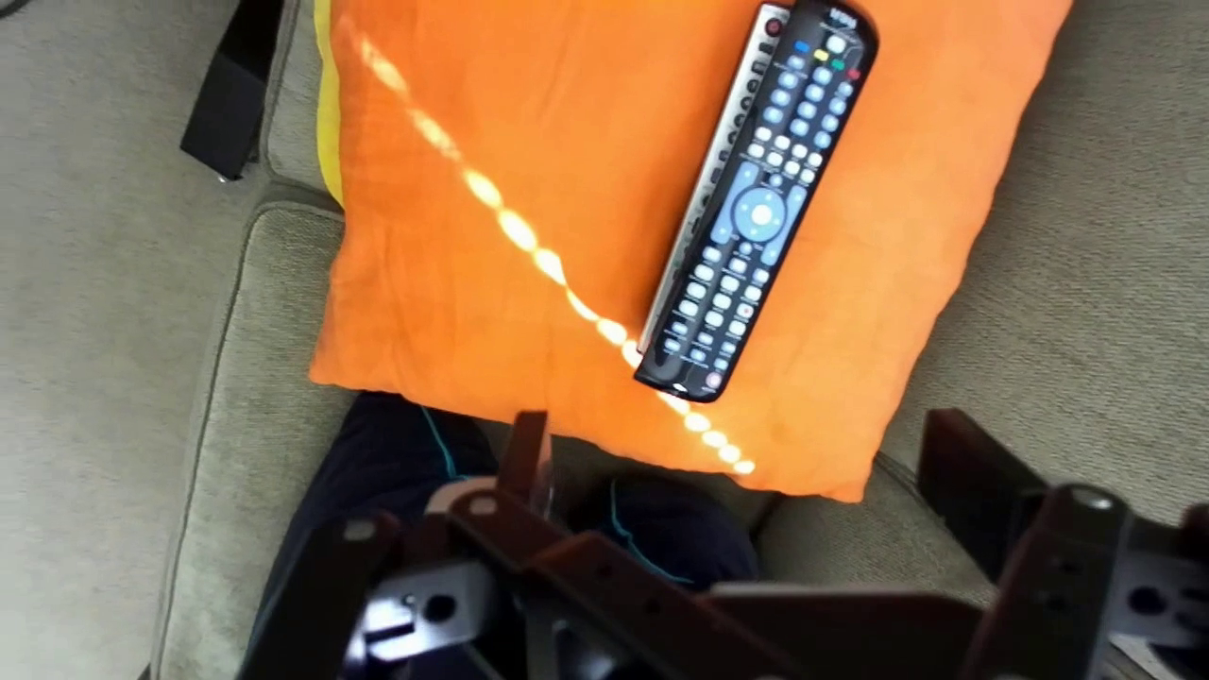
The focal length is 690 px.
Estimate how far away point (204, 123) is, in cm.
86.3
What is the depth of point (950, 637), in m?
0.087
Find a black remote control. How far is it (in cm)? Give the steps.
Position in the image: (825, 53)
Edge pixels: (717, 182), (801, 219)
Apparent span = √((801 − 717)² + (219 − 182)²) = 92 px
True span ≈ 4.6 cm
Distance from the camera = focal length × true span / apparent span = 690 × 4.6 / 92 = 34.5 cm
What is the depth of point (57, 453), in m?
1.155
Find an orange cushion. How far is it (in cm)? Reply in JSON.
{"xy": [531, 107], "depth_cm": 35.2}
